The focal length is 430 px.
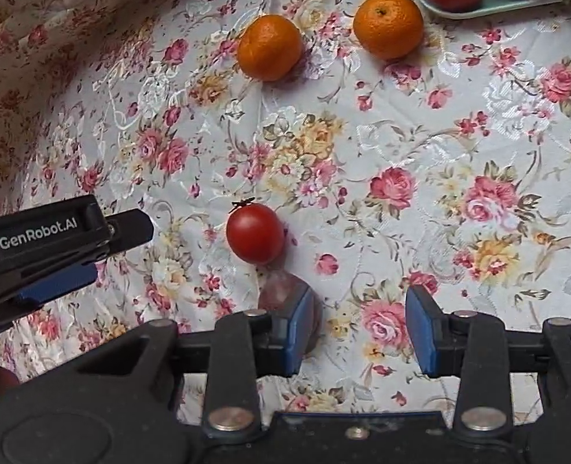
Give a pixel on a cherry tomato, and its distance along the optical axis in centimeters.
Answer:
(254, 234), 24.4 centimeters

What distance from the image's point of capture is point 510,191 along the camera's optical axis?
0.659 ft

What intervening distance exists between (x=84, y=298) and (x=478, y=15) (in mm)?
375

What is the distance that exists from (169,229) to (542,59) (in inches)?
10.58

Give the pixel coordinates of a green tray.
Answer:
(522,2)

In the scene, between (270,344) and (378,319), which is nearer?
(270,344)

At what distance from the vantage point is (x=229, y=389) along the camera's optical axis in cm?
6.8

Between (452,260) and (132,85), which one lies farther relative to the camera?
(132,85)

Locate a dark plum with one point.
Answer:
[283,292]

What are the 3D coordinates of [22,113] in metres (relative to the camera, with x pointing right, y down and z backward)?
(-0.323, -0.129, -0.435)

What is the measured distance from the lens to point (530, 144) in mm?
196

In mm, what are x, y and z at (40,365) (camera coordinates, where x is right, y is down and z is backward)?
(-265, 144, -391)

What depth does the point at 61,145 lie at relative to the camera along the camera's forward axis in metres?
0.40

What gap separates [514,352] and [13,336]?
0.52 m

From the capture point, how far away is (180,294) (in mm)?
300

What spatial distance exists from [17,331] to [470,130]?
49.8 centimetres

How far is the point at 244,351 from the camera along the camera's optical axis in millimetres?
80

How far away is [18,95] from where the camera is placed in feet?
1.37

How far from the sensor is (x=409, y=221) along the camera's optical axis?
227 mm

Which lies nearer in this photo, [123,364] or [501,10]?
[123,364]
